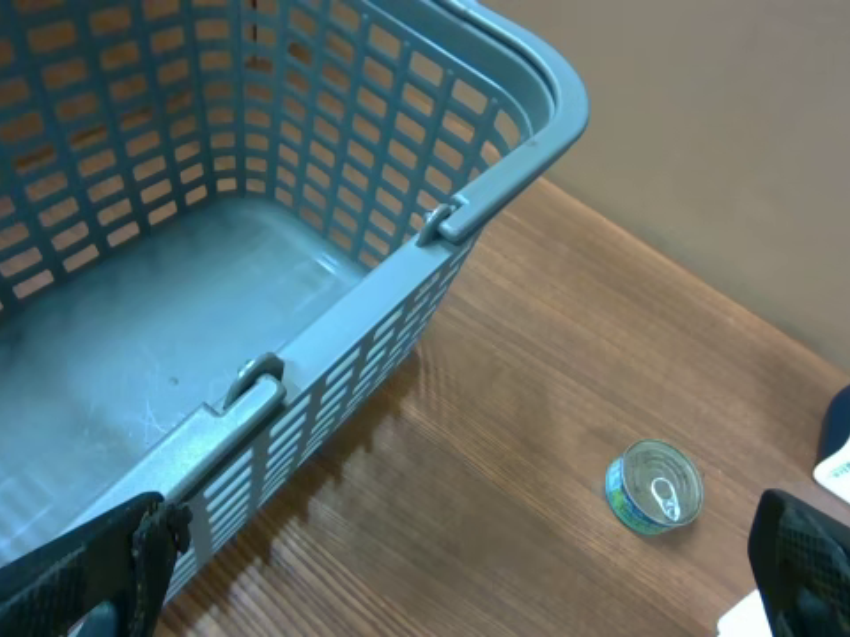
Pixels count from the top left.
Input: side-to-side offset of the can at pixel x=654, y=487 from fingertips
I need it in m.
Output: 0.158 to the right
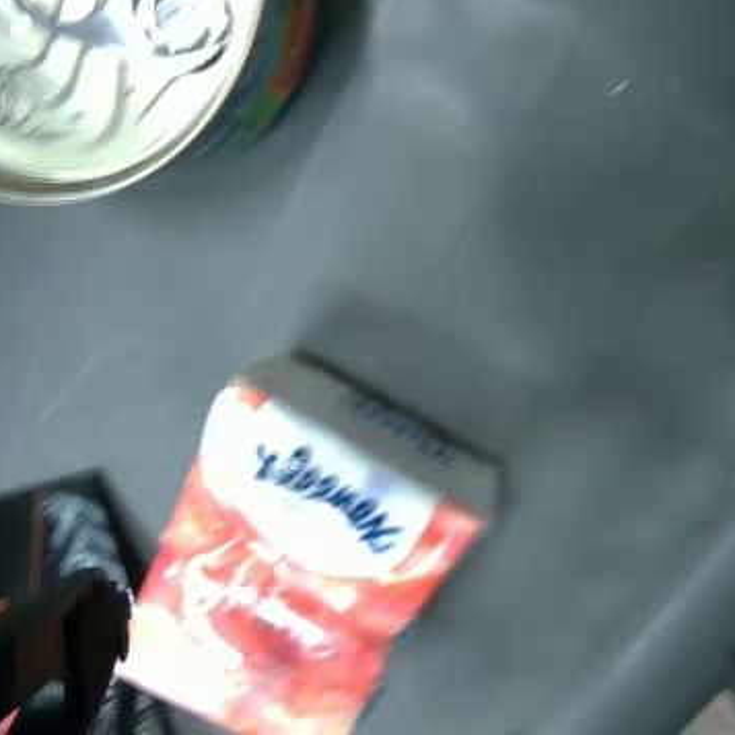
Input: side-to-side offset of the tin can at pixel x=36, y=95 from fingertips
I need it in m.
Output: 0.077 to the left
